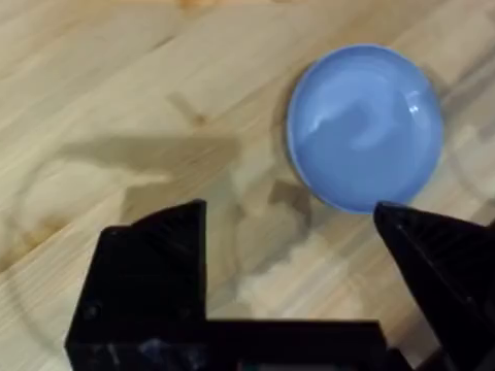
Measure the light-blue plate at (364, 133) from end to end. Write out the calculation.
Actual size: about 17.6 cm
Endpoints: (364, 44), (364, 212)
Apparent size = 212 - 44 = 168 px
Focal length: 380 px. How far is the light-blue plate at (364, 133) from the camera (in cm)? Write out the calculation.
Distance = focal length * actual size / apparent size = 380 * 17.6 / 168 = 39.8 cm
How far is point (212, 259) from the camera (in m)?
0.38
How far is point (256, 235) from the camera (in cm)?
39.0
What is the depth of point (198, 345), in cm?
11.1
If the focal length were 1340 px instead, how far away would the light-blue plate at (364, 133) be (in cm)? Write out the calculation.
Distance = focal length * actual size / apparent size = 1340 * 17.6 / 168 = 140.4 cm
